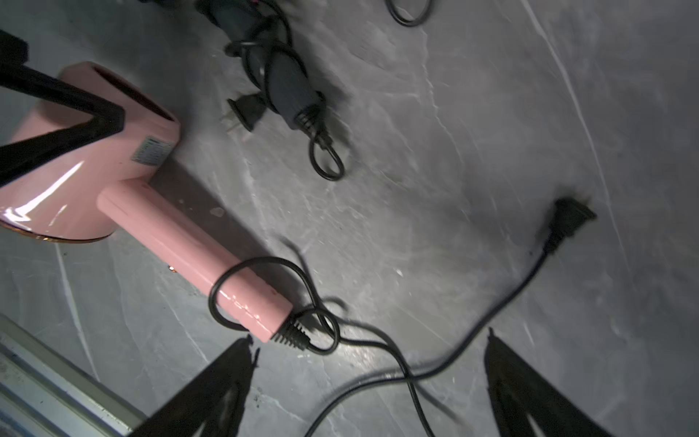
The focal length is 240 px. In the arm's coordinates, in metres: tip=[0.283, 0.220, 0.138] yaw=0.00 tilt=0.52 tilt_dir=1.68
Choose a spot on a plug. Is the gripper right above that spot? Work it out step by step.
Plug: pixel (571, 214)
Going straight down, the gripper lands at: (370, 281)
Gap right in the image ≈ 0.166 m
Gap up in the image ≈ 0.057 m
Image right, in the arm's axes = (cos(yaw), sin(yaw)) = (cos(0.00), sin(0.00)) = (1.000, 0.000)
Image up, in the arm's axes = (-sin(yaw), cos(yaw)) = (0.000, 1.000)
Move = gap right × image right + gap up × image up = 0.166 × (1.000, 0.000) + 0.057 × (0.000, 1.000) = (0.166, 0.057) m
New position = tip + move = (0.283, 0.220) + (0.166, 0.057) = (0.449, 0.277) m
Distance to move = √(0.166² + 0.057²) = 0.176 m
Lined up (within 0.02 m)? 0.176 ≥ 0.02, so no
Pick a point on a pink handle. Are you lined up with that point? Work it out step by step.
Pink handle: pixel (132, 204)
Going straight down, the gripper lands at: (370, 281)
Gap right in the image ≈ -0.184 m
Gap up in the image ≈ 0.060 m
Image right, in the arm's axes = (cos(yaw), sin(yaw)) = (cos(0.00), sin(0.00)) = (1.000, 0.000)
Image up, in the arm's axes = (-sin(yaw), cos(yaw)) = (0.000, 1.000)
Move = gap right × image right + gap up × image up = -0.184 × (1.000, 0.000) + 0.060 × (0.000, 1.000) = (-0.184, 0.060) m
New position = tip + move = (0.283, 0.220) + (-0.184, 0.060) = (0.099, 0.280) m
Distance to move = √((-0.184)² + 0.060²) = 0.194 m
Lined up (within 0.02 m)? 0.194 ≥ 0.02, so no
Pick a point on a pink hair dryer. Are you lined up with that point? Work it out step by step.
Pink hair dryer: pixel (81, 166)
Going straight down, the gripper lands at: (370, 281)
Gap right in the image ≈ -0.193 m
Gap up in the image ≈ 0.081 m
Image right, in the arm's axes = (cos(yaw), sin(yaw)) = (cos(0.00), sin(0.00)) = (1.000, 0.000)
Image up, in the arm's axes = (-sin(yaw), cos(yaw)) = (0.000, 1.000)
Move = gap right × image right + gap up × image up = -0.193 × (1.000, 0.000) + 0.081 × (0.000, 1.000) = (-0.193, 0.081) m
New position = tip + move = (0.283, 0.220) + (-0.193, 0.081) = (0.090, 0.301) m
Distance to move = √((-0.193)² + 0.081²) = 0.209 m
Lined up (within 0.02 m)? 0.209 ≥ 0.02, so no
